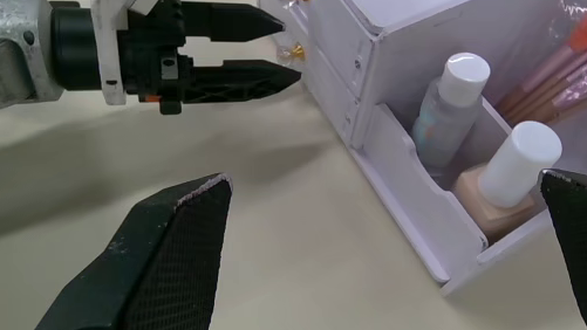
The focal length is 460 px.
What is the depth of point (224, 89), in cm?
27.3
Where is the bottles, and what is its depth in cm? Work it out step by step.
Pixel: (450, 108)
Opposite edges: (424, 96), (473, 124)
Span in the image = √((473 − 424)² + (124 − 96)²) = 56 px
Real span ≈ 3.1 cm
Distance from the camera = focal length × real span ÷ span in the image = 460 × 3.1 ÷ 56 = 25.5 cm
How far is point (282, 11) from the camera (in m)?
0.327
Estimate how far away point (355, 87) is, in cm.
27.2
